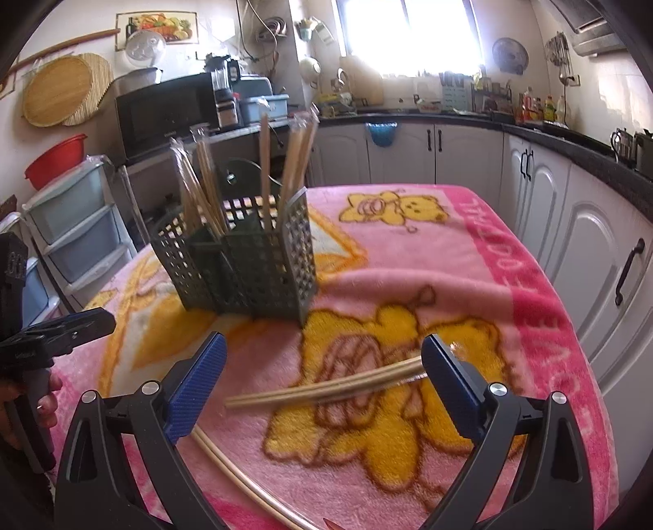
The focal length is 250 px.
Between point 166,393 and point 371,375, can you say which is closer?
point 166,393

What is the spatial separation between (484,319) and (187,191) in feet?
1.217

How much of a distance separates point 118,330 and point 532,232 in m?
1.198

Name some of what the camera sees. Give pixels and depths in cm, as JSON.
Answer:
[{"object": "dark perforated caddy", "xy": [253, 261], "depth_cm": 22.2}, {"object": "pink bear-print blanket", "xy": [469, 261], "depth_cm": 29.8}]

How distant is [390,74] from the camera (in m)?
1.472

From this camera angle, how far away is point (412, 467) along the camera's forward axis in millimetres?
121

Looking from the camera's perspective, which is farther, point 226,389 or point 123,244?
point 123,244

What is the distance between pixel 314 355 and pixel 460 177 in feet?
4.646

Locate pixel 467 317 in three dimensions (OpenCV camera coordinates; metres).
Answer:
(0.147, 0.050, 0.223)

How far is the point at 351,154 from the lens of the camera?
4.743 feet

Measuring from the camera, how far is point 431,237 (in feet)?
1.178

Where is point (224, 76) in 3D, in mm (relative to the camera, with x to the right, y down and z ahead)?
(-490, -945, 893)

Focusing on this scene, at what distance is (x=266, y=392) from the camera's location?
0.626 feet

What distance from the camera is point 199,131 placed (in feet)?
0.743

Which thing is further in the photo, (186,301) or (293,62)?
(293,62)

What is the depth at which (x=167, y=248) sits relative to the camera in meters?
0.241

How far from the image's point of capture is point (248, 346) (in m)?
0.237

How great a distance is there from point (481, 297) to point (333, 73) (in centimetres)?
211.7
